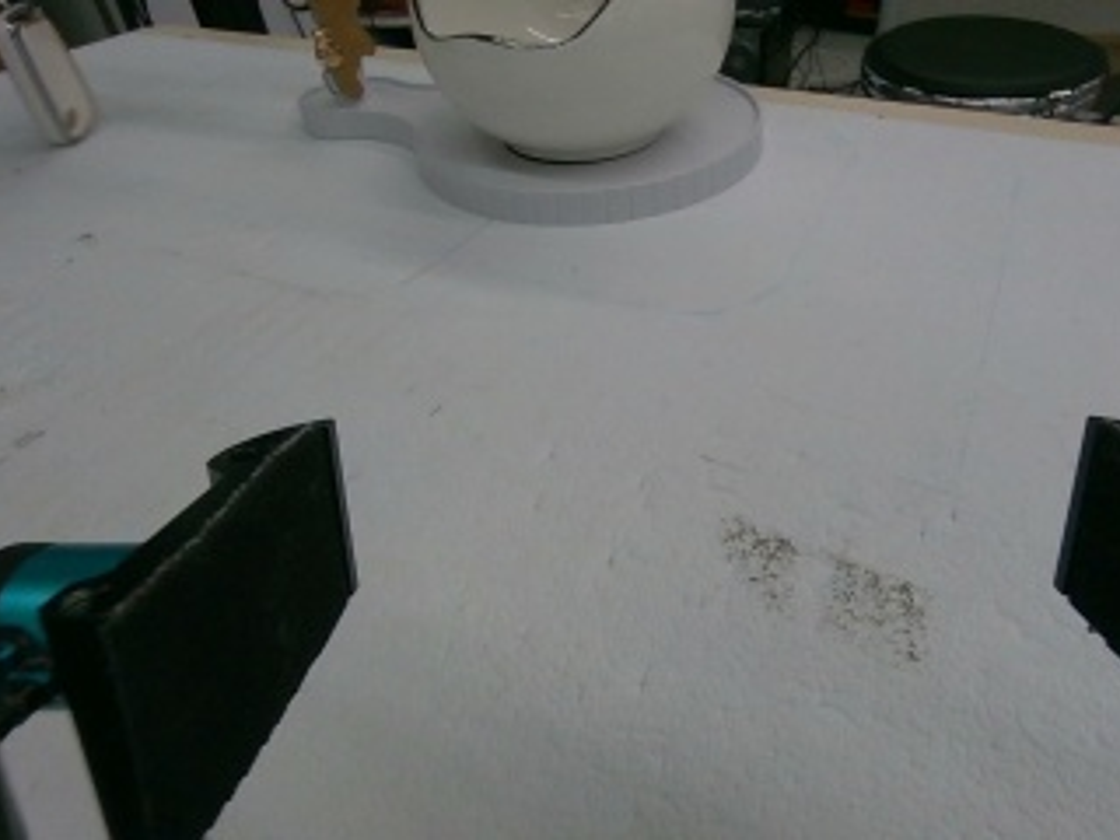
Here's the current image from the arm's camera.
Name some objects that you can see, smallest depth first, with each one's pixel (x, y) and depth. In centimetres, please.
- white ceramic bowl: [544, 78]; 28.5 cm
- black round stool: [978, 61]; 100.7 cm

